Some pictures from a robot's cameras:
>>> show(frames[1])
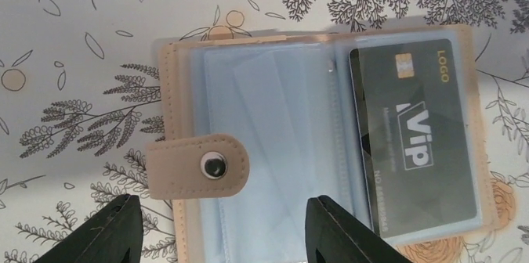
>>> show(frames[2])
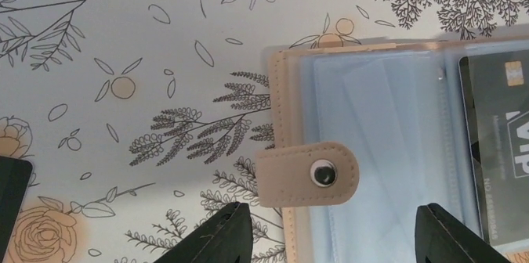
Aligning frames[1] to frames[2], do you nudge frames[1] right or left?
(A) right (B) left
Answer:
A
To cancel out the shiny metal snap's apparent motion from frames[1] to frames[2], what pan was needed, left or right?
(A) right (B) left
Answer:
A
